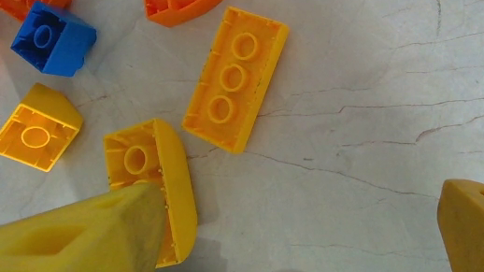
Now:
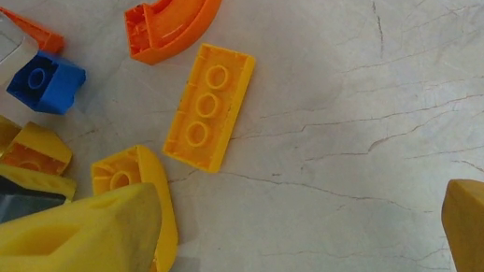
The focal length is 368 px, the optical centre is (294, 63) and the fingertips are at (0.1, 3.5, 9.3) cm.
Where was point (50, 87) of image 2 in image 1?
[58, 46]
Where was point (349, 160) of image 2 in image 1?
[393, 149]
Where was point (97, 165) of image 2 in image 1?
[110, 137]
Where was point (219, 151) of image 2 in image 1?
[244, 130]
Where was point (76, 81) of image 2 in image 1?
[86, 41]
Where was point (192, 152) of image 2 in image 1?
[214, 129]
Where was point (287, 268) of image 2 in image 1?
[316, 261]
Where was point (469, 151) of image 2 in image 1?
out of view
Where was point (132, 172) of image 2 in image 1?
[148, 147]
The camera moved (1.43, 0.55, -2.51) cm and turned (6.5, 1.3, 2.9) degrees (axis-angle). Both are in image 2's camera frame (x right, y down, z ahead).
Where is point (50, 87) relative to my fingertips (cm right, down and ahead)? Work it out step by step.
Same point in image 1: (58, 46)
Lens distortion: small
Corrected for the turn = (58, 46) rotated by (-6.5, -1.3, -2.9) degrees = (46, 100)
Disparity in y = 100 − 87 = 13 px
Pixels from centre = 100 − 63 = 37 px
Depth = (focal length × move down − pixels from centre × move ahead) ÷ disparity = (368 × 0.55 − 37 × (-2.51)) ÷ 13 = (202.4 − (-92.87)) ÷ 13 = 295.27 ÷ 13 = 22.7 cm
Right of the camera ≈ -15.2 cm
Down from the camera ≈ 1.4 cm
From the fingertips = (right, down, depth) − fingertips = (-15.2, 1.4, 22.7) − (0.1, 3.5, 9.3) = (-15.3, -2.1, 13.4) cm
Between the fingers? no
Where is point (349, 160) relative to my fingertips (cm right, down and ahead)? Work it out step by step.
Same point in image 1: (393, 149)
Lens distortion: small
Corrected for the turn = (393, 149) rotated by (-6.5, -1.3, -2.9) degrees = (393, 189)
Disparity in x = 393 − 349 = 44 px
Pixels from centre = 393 − 294 = 99 px
Depth = (focal length × move right − pixels from centre × move ahead) ÷ disparity = (368 × 1.43 − 99 × (-2.51)) ÷ 44 = (526.24 − (-248.49)) ÷ 44 = 774.73 ÷ 44 = 17.6 cm
Right of the camera = (x − centre x) × depth ÷ focal length = (349 − 294) × 17.6 ÷ 368 = 2.6 cm
Down from the camera = (y − centre y) × depth ÷ focal length = (160 − 63) × 17.6 ÷ 368 = 4.6 cm
From the fingertips = (right, down, depth) − fingertips = (2.6, 4.6, 17.6) − (0.1, 3.5, 9.3) = (2.5, 1.1, 8.3) cm
Between the fingers? no
